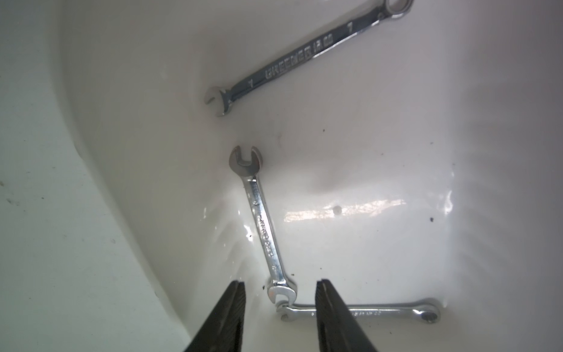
Operator: Work out how far the surface at (418, 201) is from the camera's viewpoint. Tell me briefly.
Robot: Depth: 123 mm.
Operator: Tell me how far into the scene the surface at (393, 299) sits, measured from the camera. Answer in a sentence.
Robot: It's about 152 mm away.
Operator: Which one is farther, camera-wise: the surface at (364, 130) or the surface at (72, 205)? Tell me briefly.
Robot: The surface at (72, 205).
Operator: From this vantage point, how far off is the surface at (253, 90)? Tell me briefly.
Robot: About 115 mm from the camera.
Operator: Checking: how far is the surface at (418, 201) from the surface at (426, 88)? Tell me briefly.
Robot: Roughly 60 mm in a straight line.
